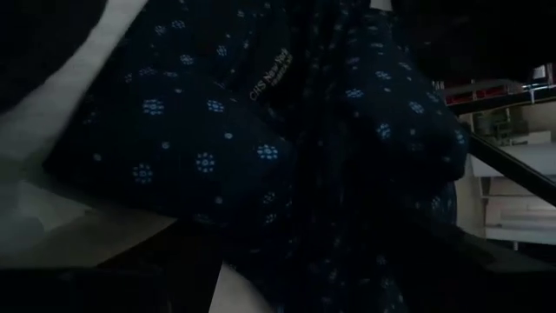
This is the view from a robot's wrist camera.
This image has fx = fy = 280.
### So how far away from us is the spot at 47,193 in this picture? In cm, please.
Around 9 cm.

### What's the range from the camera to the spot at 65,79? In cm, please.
9 cm.

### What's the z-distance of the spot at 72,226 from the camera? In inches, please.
4 in from the camera.

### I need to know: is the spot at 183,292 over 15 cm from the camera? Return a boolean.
false

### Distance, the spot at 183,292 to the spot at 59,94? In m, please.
Best guess: 0.08 m.

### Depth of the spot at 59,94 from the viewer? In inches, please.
I'd say 4 in.

